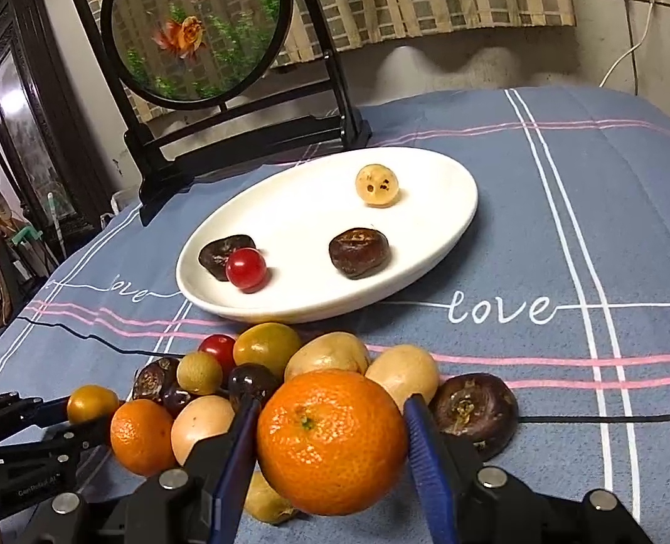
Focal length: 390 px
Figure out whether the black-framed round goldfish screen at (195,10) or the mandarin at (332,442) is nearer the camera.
The mandarin is the nearer one.

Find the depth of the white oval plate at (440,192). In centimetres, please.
Around 32.0 cm.

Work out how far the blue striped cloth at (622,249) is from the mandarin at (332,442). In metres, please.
Roughly 0.231 m.

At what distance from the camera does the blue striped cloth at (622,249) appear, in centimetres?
20.5 cm.

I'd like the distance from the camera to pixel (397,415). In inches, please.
4.2 in.

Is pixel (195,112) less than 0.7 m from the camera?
Nope

